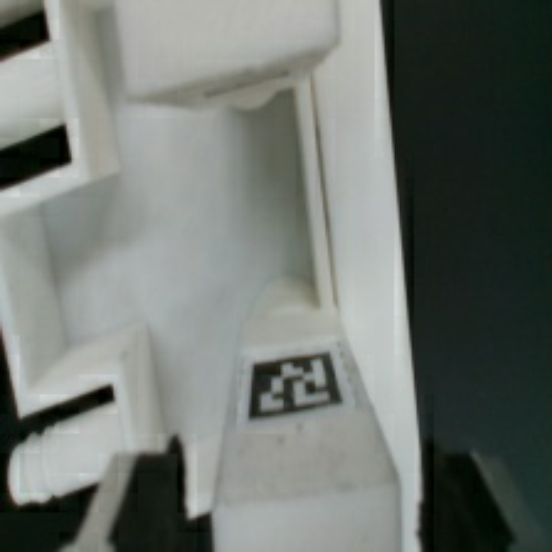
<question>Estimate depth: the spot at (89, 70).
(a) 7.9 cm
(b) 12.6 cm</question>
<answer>b</answer>
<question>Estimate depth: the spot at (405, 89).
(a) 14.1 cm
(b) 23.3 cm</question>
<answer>a</answer>
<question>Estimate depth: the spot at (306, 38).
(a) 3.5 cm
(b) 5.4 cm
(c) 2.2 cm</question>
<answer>b</answer>
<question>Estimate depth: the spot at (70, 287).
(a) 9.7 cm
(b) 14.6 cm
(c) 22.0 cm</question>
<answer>b</answer>
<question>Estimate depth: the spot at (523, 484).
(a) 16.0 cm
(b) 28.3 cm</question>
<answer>a</answer>
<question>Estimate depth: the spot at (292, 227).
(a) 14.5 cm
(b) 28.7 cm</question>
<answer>a</answer>
